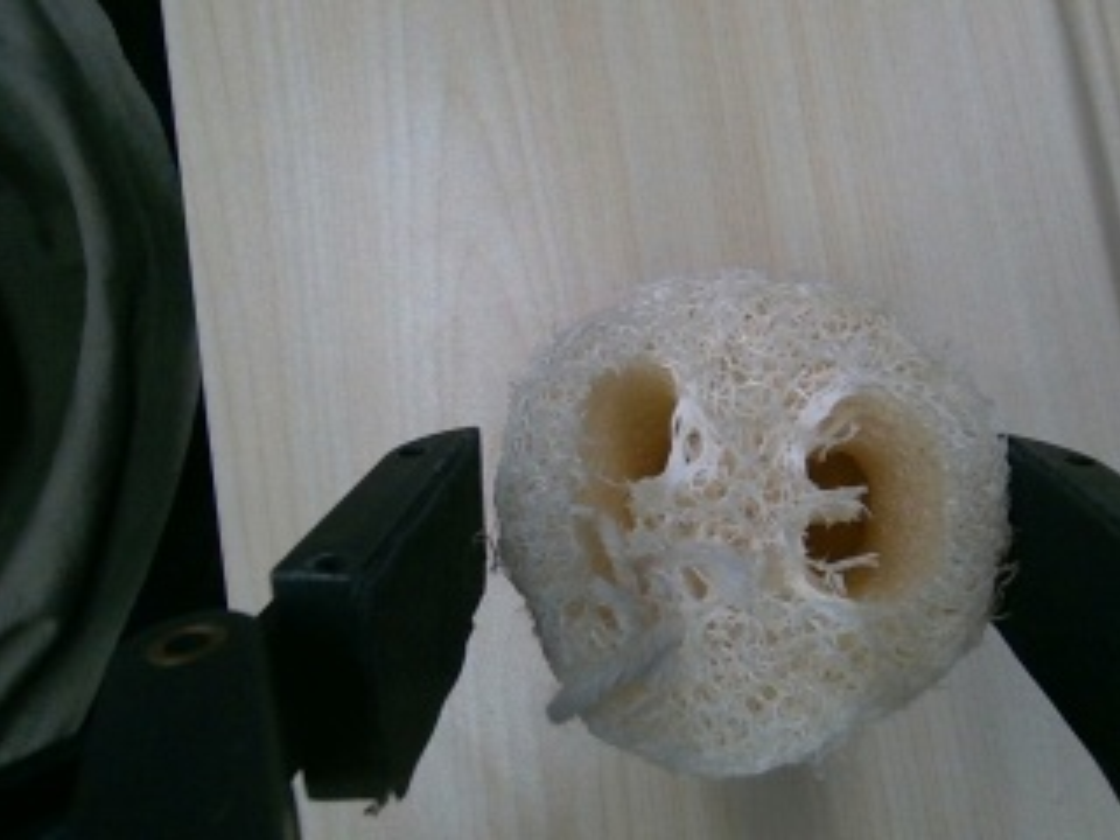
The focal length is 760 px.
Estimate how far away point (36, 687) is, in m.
0.240
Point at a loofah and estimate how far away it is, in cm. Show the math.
Location: (754, 488)
Edges: (752, 274), (752, 771)
Apparent span = 771 - 274 = 497 px
Actual span ≈ 5.7 cm
Depth = focal length × actual span / apparent span = 760 × 5.7 / 497 = 8.7 cm
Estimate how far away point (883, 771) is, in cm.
16.1
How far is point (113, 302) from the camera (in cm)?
25.5
